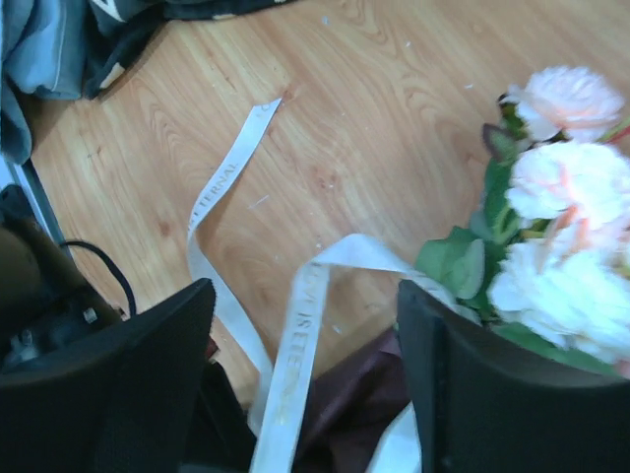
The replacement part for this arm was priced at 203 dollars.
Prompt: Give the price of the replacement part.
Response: 203 dollars

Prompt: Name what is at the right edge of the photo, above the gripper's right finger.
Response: pink and white flowers

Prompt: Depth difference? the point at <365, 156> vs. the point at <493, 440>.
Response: 28 cm.

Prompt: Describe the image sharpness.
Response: somewhat soft and blurry

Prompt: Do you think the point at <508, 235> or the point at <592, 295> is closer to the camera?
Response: The point at <592, 295>.

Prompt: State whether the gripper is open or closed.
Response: The gripper is open, with a gap between its two dark fingers.

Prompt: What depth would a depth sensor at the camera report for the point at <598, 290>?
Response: 19 cm.

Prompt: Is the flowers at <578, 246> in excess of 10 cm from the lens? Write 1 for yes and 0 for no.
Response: 1

